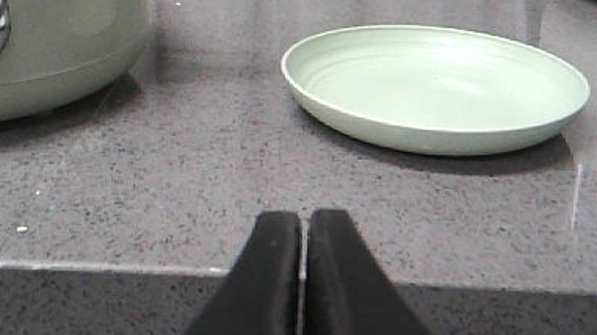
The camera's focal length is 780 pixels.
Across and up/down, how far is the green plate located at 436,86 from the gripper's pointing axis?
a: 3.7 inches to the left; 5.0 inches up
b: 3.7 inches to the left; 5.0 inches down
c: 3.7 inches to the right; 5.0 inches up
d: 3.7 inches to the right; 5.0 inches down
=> d
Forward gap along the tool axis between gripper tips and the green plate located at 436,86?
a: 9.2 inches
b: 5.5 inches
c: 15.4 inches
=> c
